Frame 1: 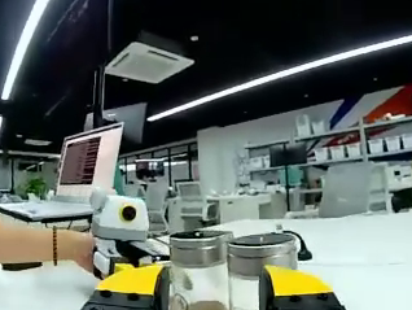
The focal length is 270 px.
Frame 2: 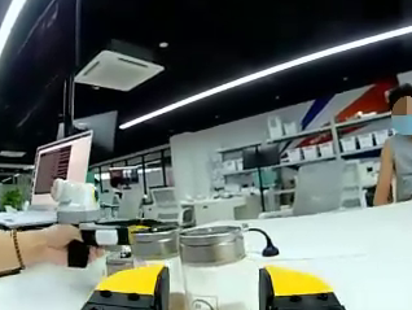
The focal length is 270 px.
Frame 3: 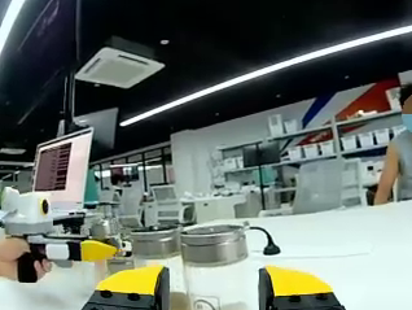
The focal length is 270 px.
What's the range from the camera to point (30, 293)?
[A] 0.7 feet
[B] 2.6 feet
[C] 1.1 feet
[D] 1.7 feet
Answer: C
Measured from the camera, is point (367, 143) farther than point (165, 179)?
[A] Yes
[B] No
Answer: B
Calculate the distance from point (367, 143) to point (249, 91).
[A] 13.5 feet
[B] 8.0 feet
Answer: B
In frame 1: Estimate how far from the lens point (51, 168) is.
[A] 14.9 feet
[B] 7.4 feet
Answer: A
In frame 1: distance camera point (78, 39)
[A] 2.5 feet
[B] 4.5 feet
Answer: A
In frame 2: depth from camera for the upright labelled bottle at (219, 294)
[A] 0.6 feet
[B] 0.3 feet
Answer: A
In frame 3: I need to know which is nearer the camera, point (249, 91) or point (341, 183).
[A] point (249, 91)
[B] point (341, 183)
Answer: B
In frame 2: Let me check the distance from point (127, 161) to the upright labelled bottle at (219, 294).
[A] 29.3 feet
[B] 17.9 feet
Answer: B
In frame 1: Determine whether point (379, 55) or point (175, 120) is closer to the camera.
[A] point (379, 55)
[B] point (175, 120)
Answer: A
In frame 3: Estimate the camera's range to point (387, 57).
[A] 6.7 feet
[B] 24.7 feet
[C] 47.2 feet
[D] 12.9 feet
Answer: D
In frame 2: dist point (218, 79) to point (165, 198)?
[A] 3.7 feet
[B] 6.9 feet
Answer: B
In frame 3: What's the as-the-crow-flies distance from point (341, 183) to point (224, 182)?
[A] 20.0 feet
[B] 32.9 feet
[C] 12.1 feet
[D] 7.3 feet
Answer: C
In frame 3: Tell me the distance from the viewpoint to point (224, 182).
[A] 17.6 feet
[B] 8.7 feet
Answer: A
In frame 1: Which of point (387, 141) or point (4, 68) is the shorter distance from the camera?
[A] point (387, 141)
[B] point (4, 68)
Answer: B
